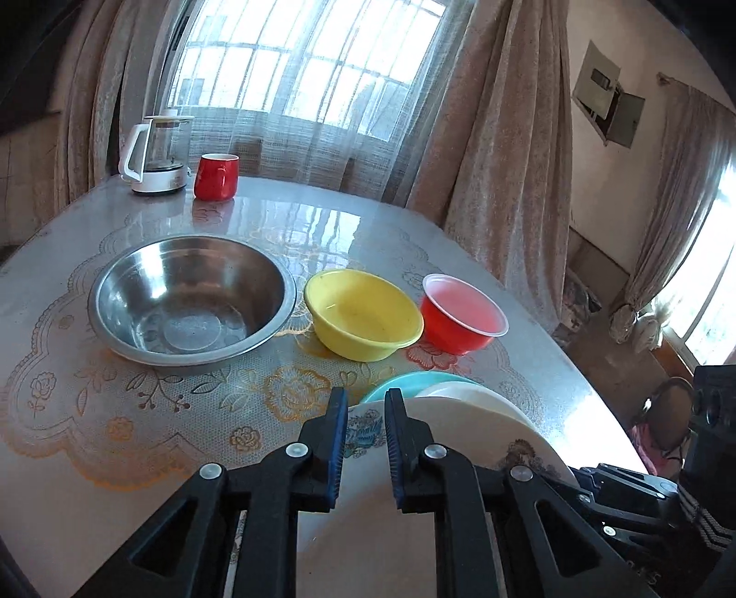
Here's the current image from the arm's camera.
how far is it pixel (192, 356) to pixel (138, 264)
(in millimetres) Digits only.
136
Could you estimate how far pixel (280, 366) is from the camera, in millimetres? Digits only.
224
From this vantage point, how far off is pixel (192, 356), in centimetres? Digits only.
14.0
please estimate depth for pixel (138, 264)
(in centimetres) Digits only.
18.9
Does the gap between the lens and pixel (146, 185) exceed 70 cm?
No.
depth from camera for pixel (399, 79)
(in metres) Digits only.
0.773
